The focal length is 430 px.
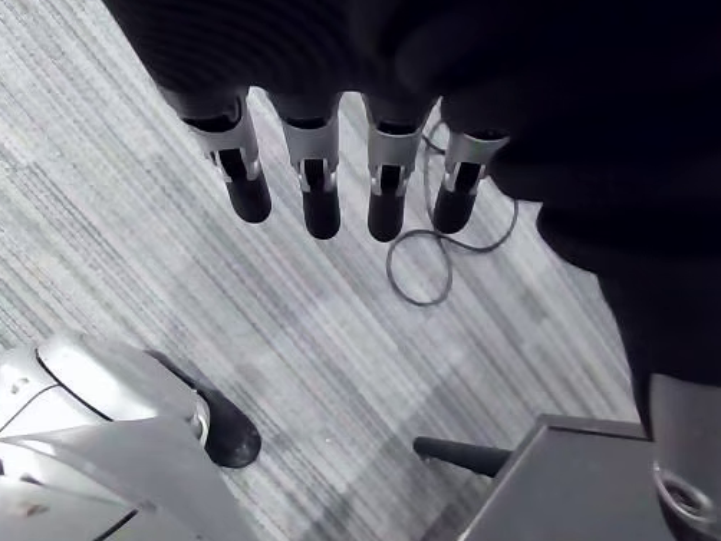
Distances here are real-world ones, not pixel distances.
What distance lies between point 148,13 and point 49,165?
617 mm

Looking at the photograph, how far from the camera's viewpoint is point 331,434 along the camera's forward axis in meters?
0.64

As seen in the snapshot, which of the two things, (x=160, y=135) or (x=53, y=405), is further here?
(x=160, y=135)

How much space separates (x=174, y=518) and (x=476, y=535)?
0.28 m

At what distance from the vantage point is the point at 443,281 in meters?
0.70

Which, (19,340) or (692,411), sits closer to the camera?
(692,411)

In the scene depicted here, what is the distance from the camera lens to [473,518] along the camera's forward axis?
0.37 meters

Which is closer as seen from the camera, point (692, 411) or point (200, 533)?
point (692, 411)

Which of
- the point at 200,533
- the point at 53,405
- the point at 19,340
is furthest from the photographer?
the point at 19,340

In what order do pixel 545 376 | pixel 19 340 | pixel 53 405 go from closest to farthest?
pixel 53 405, pixel 19 340, pixel 545 376

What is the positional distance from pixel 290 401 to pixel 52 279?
0.33 metres

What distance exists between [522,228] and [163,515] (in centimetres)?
71.6

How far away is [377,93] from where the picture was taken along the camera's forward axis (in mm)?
85

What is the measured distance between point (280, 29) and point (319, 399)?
2.015ft

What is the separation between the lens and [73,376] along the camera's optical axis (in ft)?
0.89

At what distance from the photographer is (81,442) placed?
0.629 feet

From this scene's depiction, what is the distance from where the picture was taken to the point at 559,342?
2.548 ft

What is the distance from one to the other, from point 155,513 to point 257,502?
50.0 centimetres

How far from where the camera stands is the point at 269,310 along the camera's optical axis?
629 mm

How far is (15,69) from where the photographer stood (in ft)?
1.83

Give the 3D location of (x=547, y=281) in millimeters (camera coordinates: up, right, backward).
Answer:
(-21, 347, -771)

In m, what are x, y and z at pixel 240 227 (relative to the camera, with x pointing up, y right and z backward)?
(0.058, -0.162, -0.620)

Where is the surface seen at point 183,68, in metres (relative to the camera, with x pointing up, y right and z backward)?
(0.034, -0.029, -0.079)
